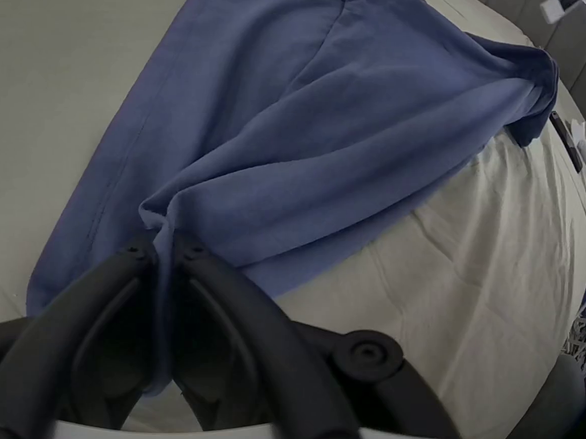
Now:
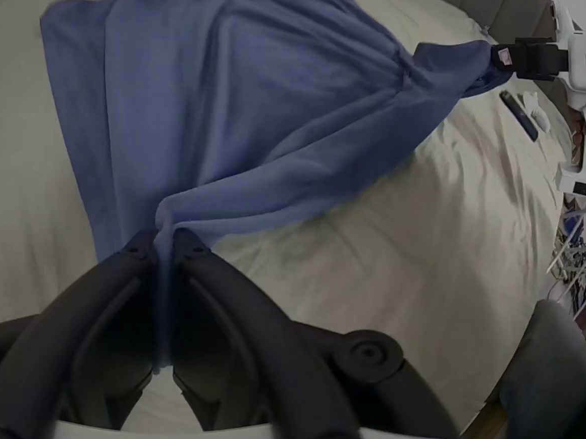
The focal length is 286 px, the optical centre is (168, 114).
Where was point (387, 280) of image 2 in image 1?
[398, 260]
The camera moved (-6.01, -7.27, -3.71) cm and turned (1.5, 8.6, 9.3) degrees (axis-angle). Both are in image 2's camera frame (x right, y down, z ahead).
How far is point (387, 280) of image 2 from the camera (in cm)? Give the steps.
Match in image 1: (398, 260)
Lens distortion: too large to triangulate
Estimated depth ≈ 15.8 cm
